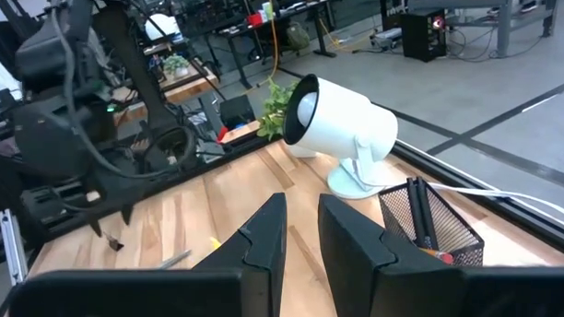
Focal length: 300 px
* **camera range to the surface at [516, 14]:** 285cm
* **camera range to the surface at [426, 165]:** 49cm
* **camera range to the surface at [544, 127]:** 178cm
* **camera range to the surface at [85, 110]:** 34cm
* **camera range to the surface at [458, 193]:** 43cm
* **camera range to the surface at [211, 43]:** 475cm
